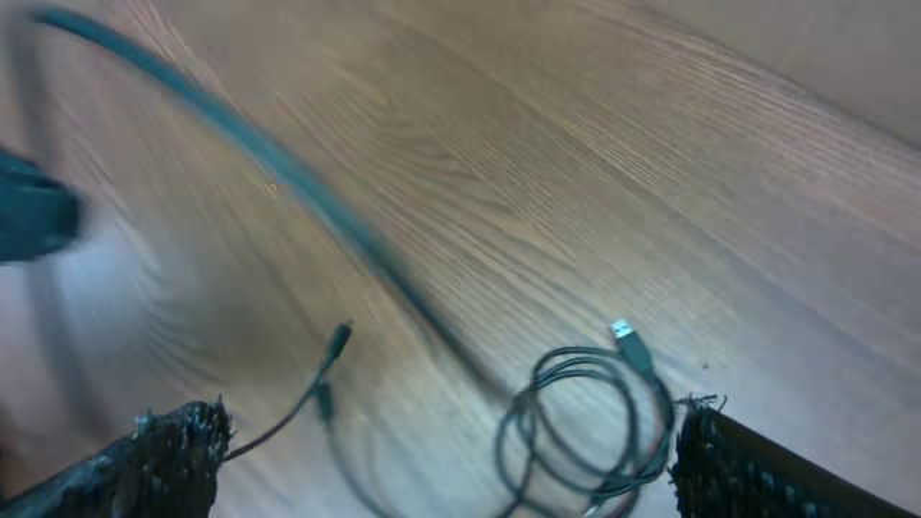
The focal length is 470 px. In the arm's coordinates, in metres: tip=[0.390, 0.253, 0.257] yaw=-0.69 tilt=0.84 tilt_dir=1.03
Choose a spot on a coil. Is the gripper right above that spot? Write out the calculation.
Coil: at (659, 423)
Where the gripper would land: (519, 448)
Gap right in the picture ≈ 0.097 m
Gap up in the picture ≈ 0.015 m
Picture right, in the arm's axes = (cos(yaw), sin(yaw)) = (cos(-0.69), sin(-0.69)) = (0.771, -0.637)
Picture up, in the arm's axes = (-sin(yaw), cos(yaw)) = (0.637, 0.771)
Move = gap right × picture right + gap up × picture up = 0.097 × (0.771, -0.637) + 0.015 × (0.637, 0.771) = (0.084, -0.050) m
Goal = tip + move = (0.390, 0.253) + (0.084, -0.050) = (0.474, 0.203) m
Length of the move = √(0.084² + (-0.050)²) = 0.098 m
Lined up (within 0.02 m)? 0.098 ≥ 0.02, so no
